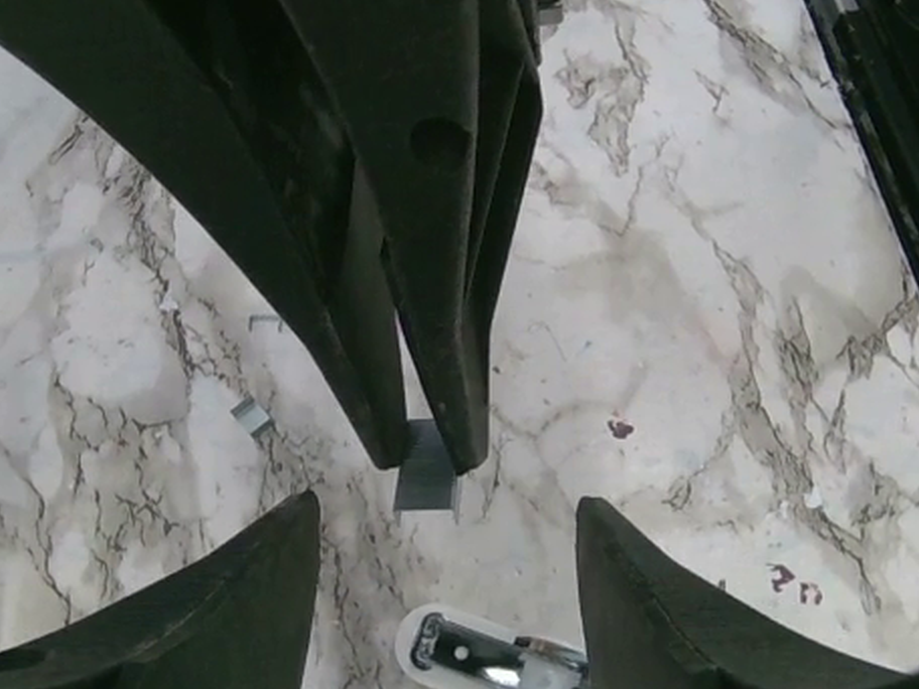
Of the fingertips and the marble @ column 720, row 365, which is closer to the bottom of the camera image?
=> the fingertips
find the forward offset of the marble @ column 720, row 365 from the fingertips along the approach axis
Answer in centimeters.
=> 13.8 cm
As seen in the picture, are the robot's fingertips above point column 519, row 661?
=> yes
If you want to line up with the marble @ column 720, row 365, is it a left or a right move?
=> right
